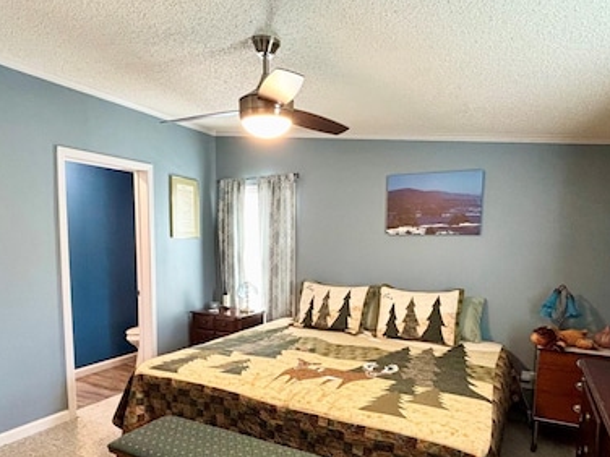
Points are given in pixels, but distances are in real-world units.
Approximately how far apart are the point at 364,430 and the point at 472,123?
2510 millimetres

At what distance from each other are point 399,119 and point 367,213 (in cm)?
94

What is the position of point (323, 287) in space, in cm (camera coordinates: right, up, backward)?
(17, -57, -385)

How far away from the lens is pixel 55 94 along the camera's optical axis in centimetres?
313

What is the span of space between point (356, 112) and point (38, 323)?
278 cm

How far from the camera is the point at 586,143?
3.44 meters

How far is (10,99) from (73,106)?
45 centimetres

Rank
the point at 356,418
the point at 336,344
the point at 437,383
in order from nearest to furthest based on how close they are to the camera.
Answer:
the point at 356,418, the point at 437,383, the point at 336,344

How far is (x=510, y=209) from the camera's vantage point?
11.7 feet

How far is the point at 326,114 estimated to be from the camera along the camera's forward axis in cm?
339

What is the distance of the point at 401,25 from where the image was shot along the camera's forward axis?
1975mm

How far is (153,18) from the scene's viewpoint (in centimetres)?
212

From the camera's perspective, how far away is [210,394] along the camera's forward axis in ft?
7.16

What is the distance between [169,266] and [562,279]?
3.48m

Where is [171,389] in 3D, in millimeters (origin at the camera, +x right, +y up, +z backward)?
(-766, -929, -2298)

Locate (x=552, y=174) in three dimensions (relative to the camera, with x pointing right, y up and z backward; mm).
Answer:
(2007, 417, -3487)

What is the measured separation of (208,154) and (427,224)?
94.2 inches

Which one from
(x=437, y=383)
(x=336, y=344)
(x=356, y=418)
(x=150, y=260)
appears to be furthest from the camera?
(x=150, y=260)

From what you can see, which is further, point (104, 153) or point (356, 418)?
point (104, 153)

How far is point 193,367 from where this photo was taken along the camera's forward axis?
2.42m

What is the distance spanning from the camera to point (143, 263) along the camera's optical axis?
3.87 meters

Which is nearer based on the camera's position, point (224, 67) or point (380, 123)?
point (224, 67)

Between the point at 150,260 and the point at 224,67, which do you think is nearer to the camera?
the point at 224,67
